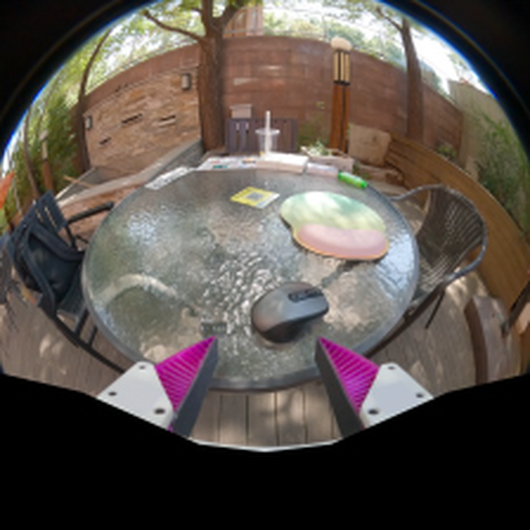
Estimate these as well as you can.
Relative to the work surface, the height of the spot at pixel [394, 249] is 0.0 inches.
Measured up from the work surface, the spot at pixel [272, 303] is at 1.2 inches.
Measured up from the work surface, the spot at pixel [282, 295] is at 1.3 inches.
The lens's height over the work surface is 8.4 inches.
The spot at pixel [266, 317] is 1.0 inches above the work surface.
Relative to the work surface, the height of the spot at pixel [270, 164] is 0.6 inches.
